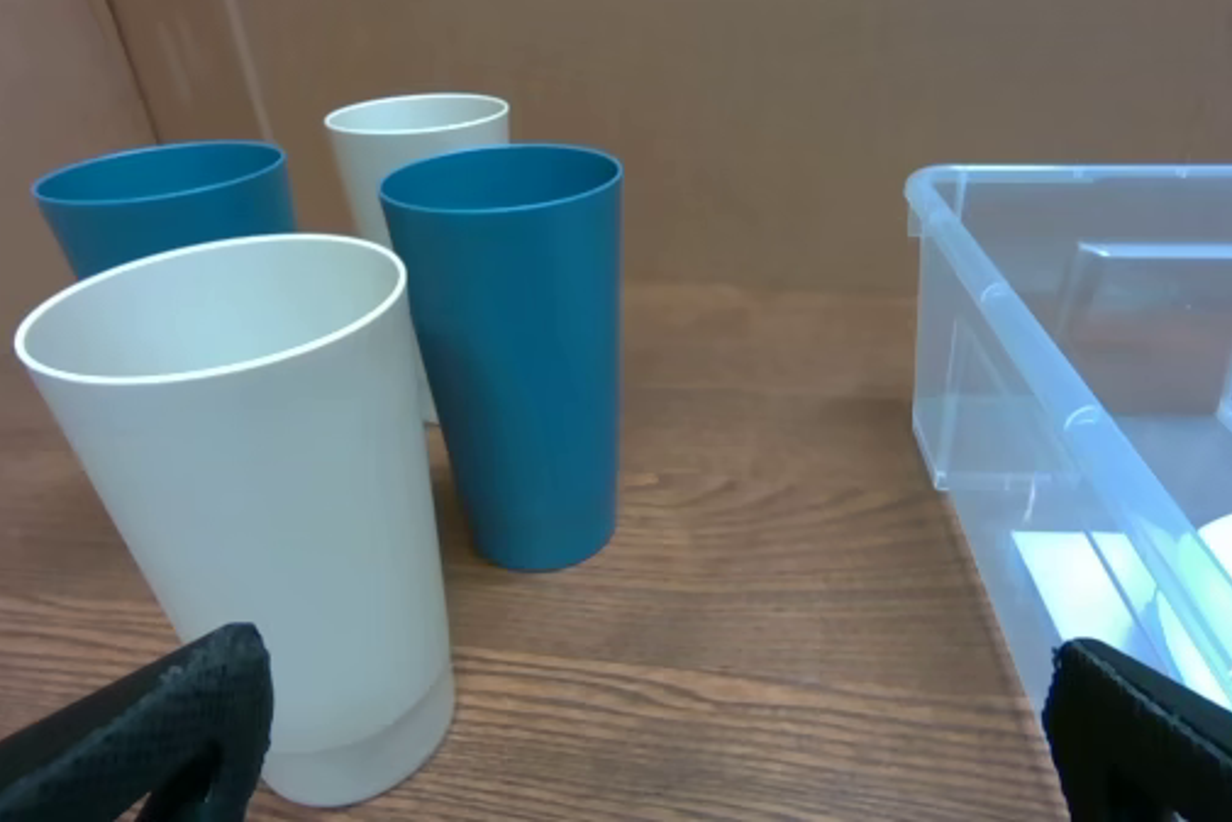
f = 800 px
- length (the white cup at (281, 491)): 175 mm
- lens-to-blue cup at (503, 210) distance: 255 mm
